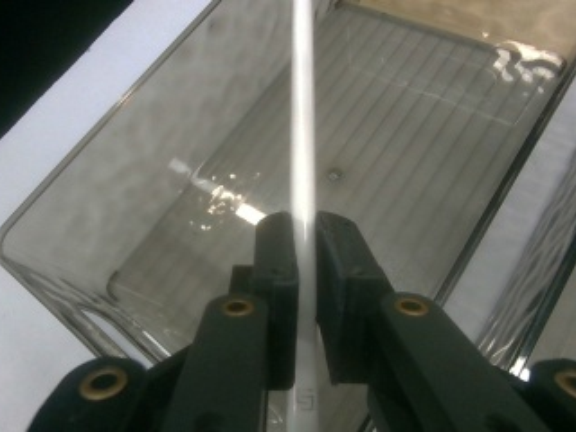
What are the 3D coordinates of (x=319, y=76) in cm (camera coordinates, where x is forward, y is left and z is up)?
(25.3, -2.0, 9.0)

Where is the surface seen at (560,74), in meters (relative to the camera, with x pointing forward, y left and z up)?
(0.223, -0.151, 0.078)

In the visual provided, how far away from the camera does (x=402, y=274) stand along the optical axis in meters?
0.194

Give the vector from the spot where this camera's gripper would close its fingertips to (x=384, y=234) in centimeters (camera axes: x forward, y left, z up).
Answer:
(9.1, -4.6, -0.3)

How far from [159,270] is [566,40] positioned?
0.256 metres

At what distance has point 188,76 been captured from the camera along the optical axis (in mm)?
198

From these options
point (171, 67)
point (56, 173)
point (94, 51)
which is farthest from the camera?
point (94, 51)

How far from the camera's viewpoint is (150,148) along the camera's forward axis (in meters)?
0.200

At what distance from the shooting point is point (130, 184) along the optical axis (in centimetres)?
20.0

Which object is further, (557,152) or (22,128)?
(22,128)

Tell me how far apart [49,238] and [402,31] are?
0.788ft

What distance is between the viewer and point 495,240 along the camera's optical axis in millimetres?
195

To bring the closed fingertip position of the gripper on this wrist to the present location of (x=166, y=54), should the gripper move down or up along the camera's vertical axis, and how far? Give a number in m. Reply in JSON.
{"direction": "up", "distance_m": 0.083}

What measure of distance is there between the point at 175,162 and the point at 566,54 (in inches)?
8.89

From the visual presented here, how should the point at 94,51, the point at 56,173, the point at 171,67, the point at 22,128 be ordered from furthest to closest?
the point at 94,51
the point at 22,128
the point at 171,67
the point at 56,173

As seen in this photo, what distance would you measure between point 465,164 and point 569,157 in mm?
50

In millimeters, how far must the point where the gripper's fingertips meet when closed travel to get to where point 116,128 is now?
115

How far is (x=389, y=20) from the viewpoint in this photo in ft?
0.862

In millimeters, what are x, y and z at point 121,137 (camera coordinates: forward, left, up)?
(182, 79, 37)

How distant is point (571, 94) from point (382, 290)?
0.214 metres

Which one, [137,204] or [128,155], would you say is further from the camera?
[137,204]

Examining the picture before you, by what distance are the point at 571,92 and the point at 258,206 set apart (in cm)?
18.1

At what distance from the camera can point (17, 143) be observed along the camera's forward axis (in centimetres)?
28.1

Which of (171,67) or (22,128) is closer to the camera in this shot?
(171,67)

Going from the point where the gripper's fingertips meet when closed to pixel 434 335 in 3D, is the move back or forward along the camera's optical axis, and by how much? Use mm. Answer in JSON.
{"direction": "back", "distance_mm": 50}

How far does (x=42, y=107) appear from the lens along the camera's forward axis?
292 millimetres

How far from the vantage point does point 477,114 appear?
223mm
